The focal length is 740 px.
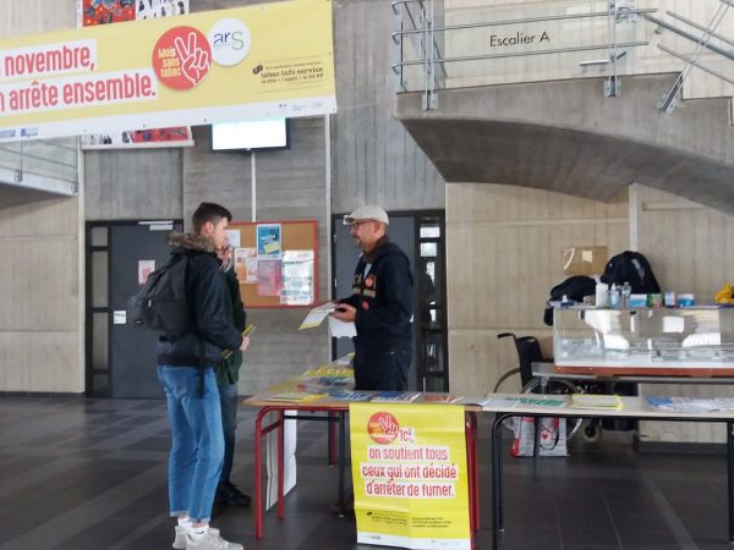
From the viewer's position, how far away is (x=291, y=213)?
29.4 ft

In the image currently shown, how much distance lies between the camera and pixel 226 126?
8.99 m

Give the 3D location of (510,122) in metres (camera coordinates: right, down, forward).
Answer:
(1.01, -1.07, 5.25)

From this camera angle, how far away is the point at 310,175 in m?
8.92

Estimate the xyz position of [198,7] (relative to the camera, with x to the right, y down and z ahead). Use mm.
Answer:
(-2106, -3344, 9200)

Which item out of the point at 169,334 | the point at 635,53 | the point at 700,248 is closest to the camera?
the point at 169,334

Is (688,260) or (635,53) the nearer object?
(635,53)

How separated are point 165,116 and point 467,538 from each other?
338 cm

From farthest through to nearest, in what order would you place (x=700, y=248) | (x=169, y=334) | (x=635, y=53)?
(x=700, y=248), (x=635, y=53), (x=169, y=334)

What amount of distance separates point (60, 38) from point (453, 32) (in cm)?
286

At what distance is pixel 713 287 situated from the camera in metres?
6.45

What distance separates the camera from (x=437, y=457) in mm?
3894

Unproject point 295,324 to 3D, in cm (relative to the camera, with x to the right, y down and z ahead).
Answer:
(-87, 60, 899)

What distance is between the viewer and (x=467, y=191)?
8.27m

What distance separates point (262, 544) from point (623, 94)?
374cm

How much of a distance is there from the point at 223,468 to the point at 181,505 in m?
0.85

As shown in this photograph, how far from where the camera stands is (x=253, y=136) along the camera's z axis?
892 centimetres

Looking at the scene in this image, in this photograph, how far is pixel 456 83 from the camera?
535cm

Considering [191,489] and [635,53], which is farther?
[635,53]

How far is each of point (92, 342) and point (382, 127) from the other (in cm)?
469

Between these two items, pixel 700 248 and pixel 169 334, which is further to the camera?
pixel 700 248

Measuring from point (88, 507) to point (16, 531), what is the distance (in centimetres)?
53

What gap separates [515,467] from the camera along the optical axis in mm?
5968
